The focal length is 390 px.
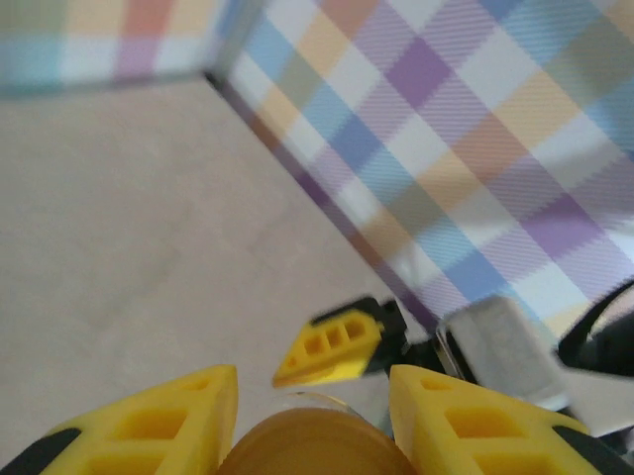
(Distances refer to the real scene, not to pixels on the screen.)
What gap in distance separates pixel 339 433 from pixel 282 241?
24.35 inches

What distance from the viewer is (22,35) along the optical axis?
510mm

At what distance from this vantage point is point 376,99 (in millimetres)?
717

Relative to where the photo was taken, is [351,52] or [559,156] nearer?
[559,156]

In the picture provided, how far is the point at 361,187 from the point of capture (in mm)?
806

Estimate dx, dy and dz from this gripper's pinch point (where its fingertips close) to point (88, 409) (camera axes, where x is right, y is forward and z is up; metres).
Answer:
(-0.231, 0.306, -0.141)

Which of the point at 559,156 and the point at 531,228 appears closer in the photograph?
the point at 559,156

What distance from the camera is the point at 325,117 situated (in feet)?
2.582

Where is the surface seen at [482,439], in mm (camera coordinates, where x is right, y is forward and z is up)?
(26, 59, -31)

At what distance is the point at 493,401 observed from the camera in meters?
0.070

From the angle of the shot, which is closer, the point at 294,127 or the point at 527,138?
the point at 527,138

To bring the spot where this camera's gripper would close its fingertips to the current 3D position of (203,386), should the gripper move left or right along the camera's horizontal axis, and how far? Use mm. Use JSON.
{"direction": "left", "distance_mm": 23}

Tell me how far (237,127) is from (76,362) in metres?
0.533

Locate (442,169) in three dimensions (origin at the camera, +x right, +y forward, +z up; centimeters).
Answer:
(23.7, 70.4, 12.5)

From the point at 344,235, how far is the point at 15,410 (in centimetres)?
63.9

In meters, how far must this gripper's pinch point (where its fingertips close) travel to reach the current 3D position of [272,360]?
0.479

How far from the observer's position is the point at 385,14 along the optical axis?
65.2cm

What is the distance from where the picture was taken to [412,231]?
782 millimetres

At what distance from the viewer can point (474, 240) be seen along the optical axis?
72.2cm

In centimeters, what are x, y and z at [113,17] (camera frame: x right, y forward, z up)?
(-29.9, 58.2, 33.5)

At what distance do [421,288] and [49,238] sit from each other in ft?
2.175

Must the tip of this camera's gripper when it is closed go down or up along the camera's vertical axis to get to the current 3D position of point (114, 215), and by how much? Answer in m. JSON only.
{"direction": "up", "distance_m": 0.068}

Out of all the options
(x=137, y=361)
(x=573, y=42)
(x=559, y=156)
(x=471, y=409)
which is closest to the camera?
(x=471, y=409)

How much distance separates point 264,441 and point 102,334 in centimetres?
44.5

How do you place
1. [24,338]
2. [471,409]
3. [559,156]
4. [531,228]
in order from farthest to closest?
[531,228] → [559,156] → [24,338] → [471,409]

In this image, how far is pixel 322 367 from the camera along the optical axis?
205 mm

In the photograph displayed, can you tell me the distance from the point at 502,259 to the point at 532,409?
712 mm
